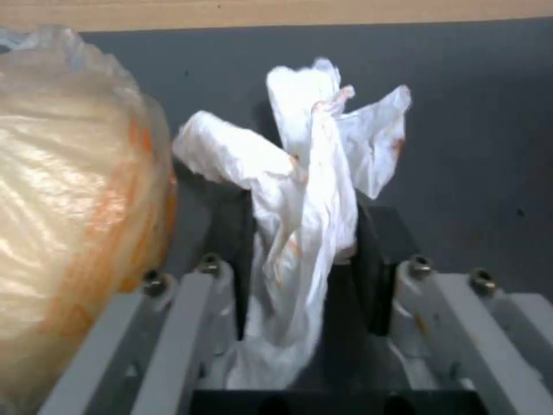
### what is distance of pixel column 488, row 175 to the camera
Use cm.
That's 15.9 centimetres.

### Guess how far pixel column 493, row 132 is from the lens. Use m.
Somewhere near 0.175 metres.

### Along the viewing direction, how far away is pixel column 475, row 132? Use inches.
Estimated at 6.9 inches.

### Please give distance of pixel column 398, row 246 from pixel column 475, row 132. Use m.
Close to 0.127 metres.

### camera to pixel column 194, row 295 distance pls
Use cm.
That's 7.0 centimetres.

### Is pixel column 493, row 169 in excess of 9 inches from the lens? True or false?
False.

